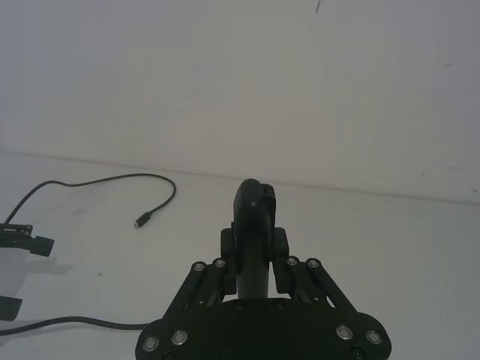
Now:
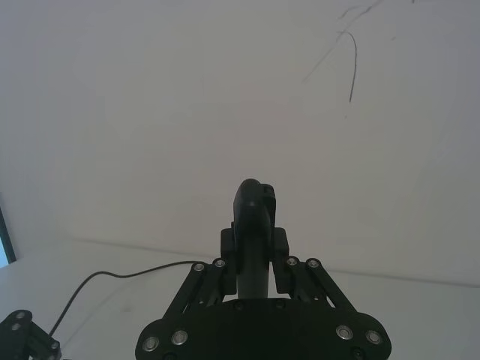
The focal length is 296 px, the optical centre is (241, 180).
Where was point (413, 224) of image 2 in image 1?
[358, 142]
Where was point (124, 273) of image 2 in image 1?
[73, 182]
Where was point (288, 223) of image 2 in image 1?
[245, 137]
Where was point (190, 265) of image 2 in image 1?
[144, 177]
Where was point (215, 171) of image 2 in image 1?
[173, 79]
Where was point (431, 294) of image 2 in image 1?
[365, 202]
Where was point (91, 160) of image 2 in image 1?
[27, 58]
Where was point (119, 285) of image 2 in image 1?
[69, 193]
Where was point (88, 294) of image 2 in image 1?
[34, 200]
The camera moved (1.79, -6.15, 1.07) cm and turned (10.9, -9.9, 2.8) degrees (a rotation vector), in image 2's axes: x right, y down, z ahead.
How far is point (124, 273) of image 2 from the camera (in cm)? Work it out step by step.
Same point in image 1: (73, 182)
Lens distortion: small
Without the rotation = (73, 182) rotated by (-10.9, 9.9, -2.8) degrees = (134, 243)
Parallax in y = 243 − 273 = -30 px
Pixels from centre = 243 − 180 = 63 px
Depth = (focal length × move down − pixels from centre × move ahead) / parallax = (296 × (-6.15) − 63 × 1.07) / (-30) = (-1820.4 − 67.41) / (-30) = -1887.81 / (-30) = 62.9 cm
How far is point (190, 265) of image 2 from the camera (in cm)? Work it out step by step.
Same point in image 1: (144, 177)
Lens distortion: small
Without the rotation = (144, 177) rotated by (-10.9, 9.9, -2.8) degrees = (198, 236)
Parallax in y = 236 − 265 = -29 px
Pixels from centre = 236 − 180 = 56 px
Depth = (focal length × move down − pixels from centre × move ahead) / parallax = (296 × (-6.15) − 56 × 1.07) / (-29) = (-1820.4 − 59.92) / (-29) = -1880.32 / (-29) = 64.8 cm
